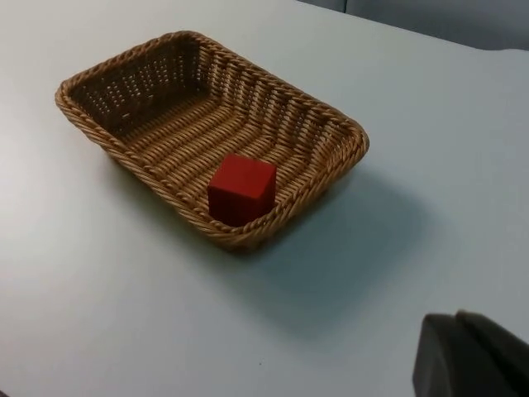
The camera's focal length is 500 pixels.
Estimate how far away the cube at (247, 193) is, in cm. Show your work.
Physical span ≈ 6.4 cm
Edge pixels: (209, 184), (275, 200)
Span in pixels = √((275 − 209)² + (200 − 184)²) = 68 px
Distance from the camera = focal length × physical span / span in pixels = 500 × 6.4 / 68 = 47.1 cm
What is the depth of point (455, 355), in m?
0.096
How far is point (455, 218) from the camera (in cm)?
50.3
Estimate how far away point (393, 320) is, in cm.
42.4
